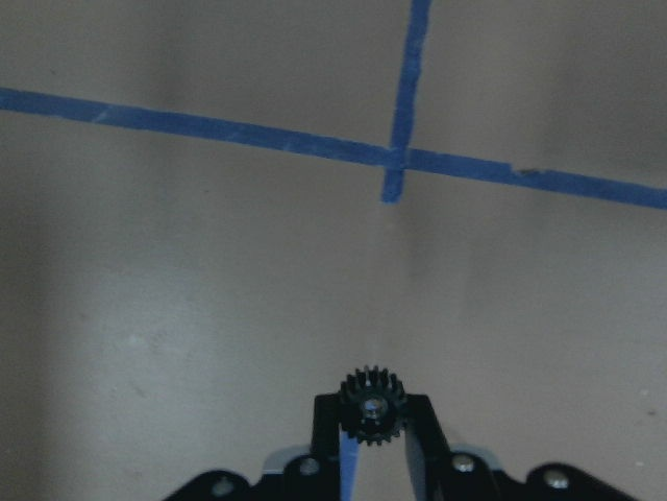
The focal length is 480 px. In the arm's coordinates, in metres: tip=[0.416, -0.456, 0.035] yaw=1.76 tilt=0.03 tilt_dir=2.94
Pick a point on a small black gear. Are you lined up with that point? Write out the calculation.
Small black gear: at (373, 399)
Where the gripper would land: (371, 425)
Offset right in the picture: about 0.000 m
Offset up in the picture: about 0.012 m
Picture right, in the arm's axes = (cos(yaw), sin(yaw)) = (cos(1.76), sin(1.76)) = (-0.188, 0.982)
Picture up, in the arm's axes = (-sin(yaw), cos(yaw)) = (-0.982, -0.188)
Move = offset right * picture right + offset up * picture up = 0.000 * (-0.188, 0.982) + 0.012 * (-0.982, -0.188) = (-0.012, -0.002) m
Goal = tip + move = (0.416, -0.456) + (-0.012, -0.002) = (0.404, -0.458) m
Distance to move = sqrt((-0.012)^2 + (-0.002)^2) = 0.012 m
Lined up (within 0.02 m)? 0.012 < 0.02, so yes
